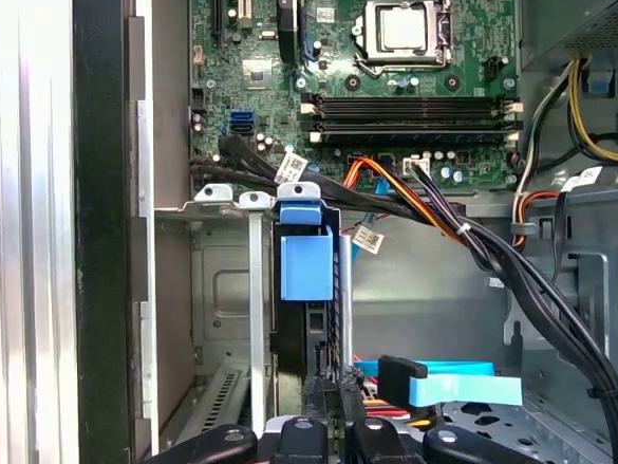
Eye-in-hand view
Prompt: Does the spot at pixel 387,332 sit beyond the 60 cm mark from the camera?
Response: No

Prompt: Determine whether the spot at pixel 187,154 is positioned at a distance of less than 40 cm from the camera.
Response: Yes

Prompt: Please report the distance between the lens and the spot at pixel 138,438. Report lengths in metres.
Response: Roughly 0.155 m

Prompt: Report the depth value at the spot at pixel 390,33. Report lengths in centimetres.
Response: Roughly 30.8 cm

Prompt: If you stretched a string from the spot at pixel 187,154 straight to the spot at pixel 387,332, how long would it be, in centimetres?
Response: Roughly 20.2 cm

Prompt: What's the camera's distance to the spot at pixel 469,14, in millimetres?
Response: Roughly 314 mm

